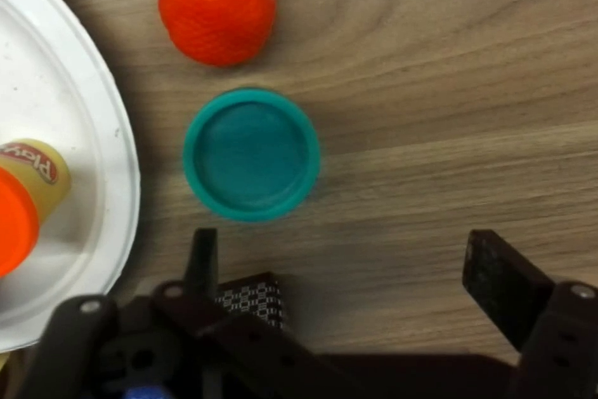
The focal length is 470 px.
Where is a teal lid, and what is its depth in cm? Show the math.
Pixel: (252, 155)
Opposite edges: (183, 155), (319, 155)
Apparent size = 319 - 183 = 136 px
Actual size ~ 5.1 cm
Distance from the camera = focal length * actual size / apparent size = 470 * 5.1 / 136 = 17.6 cm
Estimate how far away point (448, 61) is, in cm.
21.1
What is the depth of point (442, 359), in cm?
9.4
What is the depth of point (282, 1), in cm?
20.2
